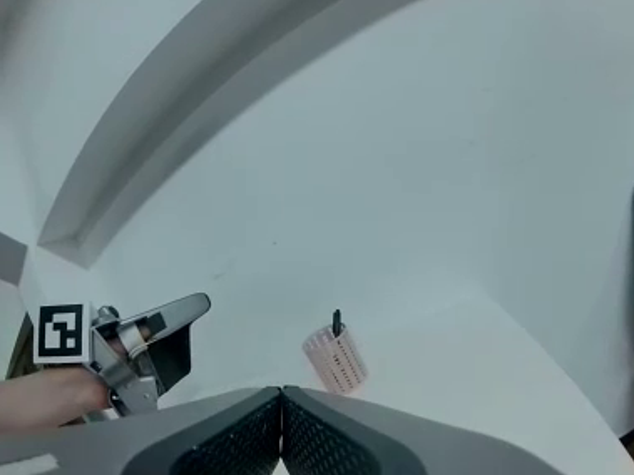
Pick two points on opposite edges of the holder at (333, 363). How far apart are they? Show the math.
Actual span ≈ 7.6 cm
Opposite edges: (317, 369), (357, 349)
Span in pixels = √((357 - 317)² + (369 - 349)²) = 45 px
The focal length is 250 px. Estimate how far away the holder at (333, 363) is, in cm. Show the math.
Depth = focal length · actual span / span in pixels = 250 · 7.6 / 45 = 42.2 cm
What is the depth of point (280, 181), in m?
0.509
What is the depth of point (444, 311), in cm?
44.6
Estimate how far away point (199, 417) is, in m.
0.077
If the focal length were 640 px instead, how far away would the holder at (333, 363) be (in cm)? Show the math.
Depth = focal length · actual span / span in pixels = 640 · 7.6 / 45 = 108.1 cm
